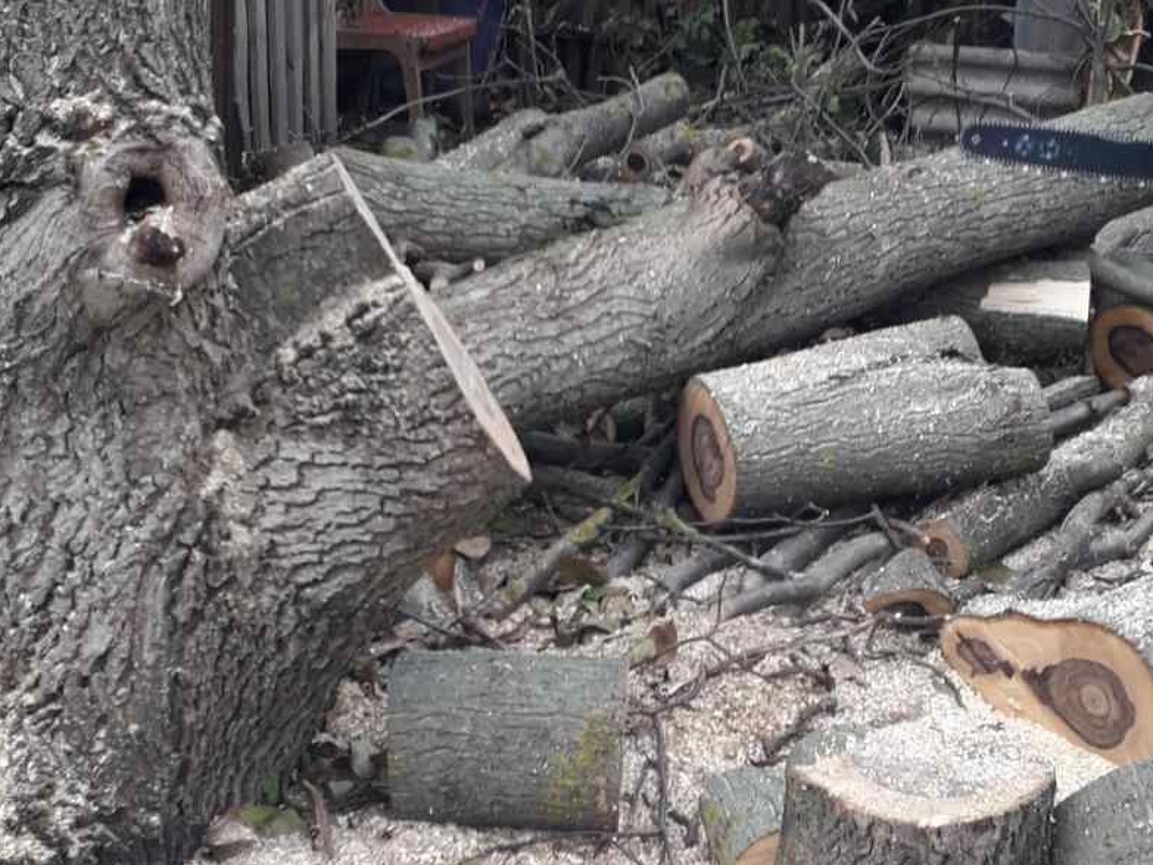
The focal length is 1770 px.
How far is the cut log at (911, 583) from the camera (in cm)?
427.3
